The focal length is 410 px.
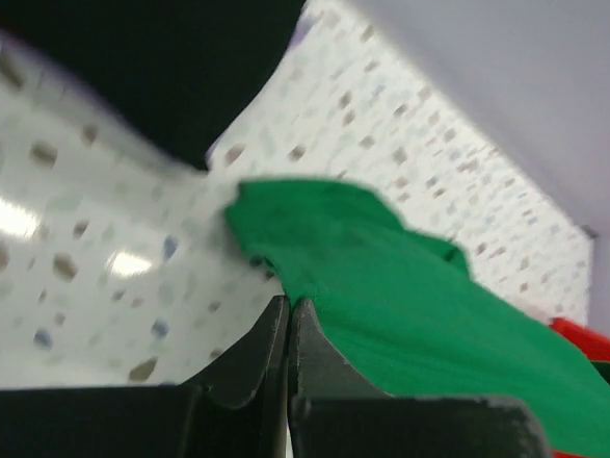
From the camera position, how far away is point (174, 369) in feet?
1.18

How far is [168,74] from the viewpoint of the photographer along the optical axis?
31.7cm

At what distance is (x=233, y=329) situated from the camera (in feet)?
1.29

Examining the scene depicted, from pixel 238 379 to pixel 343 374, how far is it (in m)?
0.02

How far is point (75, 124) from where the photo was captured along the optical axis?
0.34m

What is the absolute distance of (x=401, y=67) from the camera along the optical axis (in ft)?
1.96

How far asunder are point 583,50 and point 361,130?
1.072ft

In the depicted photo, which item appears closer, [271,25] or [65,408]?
[65,408]

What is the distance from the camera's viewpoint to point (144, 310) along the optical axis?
1.158ft

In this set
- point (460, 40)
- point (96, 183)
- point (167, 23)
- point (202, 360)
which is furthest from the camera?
point (460, 40)

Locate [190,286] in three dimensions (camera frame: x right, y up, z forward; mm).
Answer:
(-106, -54, 378)

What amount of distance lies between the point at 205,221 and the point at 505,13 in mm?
474

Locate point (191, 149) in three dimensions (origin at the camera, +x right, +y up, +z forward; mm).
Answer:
(-96, 67, 346)

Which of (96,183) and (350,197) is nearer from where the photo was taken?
(96,183)

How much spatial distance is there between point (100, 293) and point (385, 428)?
0.35 metres

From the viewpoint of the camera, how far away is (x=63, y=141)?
1.104 ft

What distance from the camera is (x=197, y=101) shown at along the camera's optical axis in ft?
1.09

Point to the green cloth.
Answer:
[422,296]
